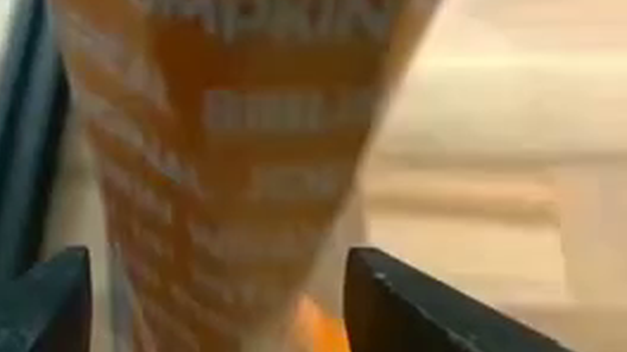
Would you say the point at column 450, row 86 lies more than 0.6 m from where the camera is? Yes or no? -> no
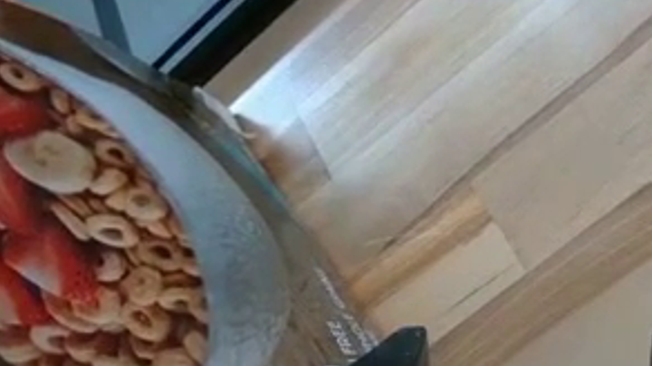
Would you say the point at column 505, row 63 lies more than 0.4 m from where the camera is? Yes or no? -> no
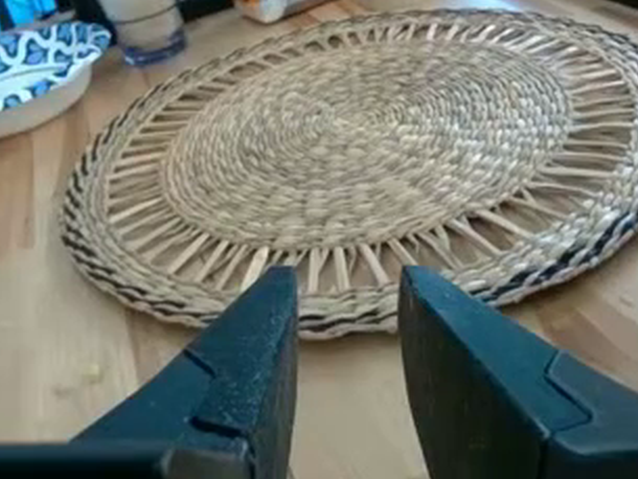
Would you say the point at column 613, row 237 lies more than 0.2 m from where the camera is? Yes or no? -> yes
